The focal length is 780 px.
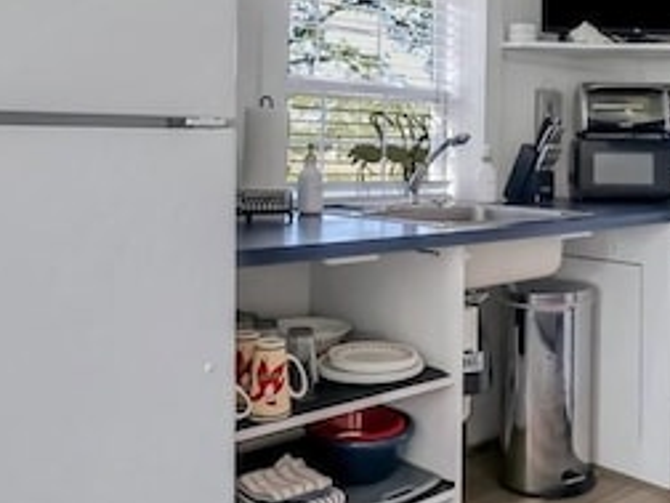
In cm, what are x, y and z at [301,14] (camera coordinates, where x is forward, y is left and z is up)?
(265, 10, 80)

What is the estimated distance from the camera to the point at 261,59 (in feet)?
8.03

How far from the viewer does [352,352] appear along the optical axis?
2090 millimetres

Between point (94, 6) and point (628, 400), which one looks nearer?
point (94, 6)

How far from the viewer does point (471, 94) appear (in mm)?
3029

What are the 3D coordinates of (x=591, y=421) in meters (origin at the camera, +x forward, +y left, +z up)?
(2.79, -0.93, -0.61)

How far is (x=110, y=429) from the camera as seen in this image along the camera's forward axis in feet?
4.65

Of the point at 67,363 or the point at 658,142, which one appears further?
the point at 658,142

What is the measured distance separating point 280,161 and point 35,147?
118cm

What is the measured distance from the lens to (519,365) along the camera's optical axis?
2.71m

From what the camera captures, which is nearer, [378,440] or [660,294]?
[378,440]

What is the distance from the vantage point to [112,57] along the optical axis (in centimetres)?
134

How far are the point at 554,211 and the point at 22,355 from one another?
175 centimetres

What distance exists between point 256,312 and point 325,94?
0.78 m

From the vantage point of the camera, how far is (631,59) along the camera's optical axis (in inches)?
129

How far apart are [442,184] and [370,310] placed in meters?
0.94

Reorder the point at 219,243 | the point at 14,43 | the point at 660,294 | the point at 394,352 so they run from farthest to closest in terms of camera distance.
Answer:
the point at 660,294
the point at 394,352
the point at 219,243
the point at 14,43

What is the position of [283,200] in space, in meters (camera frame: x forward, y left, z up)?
(2.35, 0.13, 0.16)

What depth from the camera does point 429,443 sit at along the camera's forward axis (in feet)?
7.13

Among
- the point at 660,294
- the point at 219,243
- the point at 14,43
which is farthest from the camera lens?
the point at 660,294

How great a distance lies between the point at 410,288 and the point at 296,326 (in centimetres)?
31

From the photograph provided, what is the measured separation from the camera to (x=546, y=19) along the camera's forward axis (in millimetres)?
3024

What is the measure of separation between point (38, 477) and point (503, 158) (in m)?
2.20
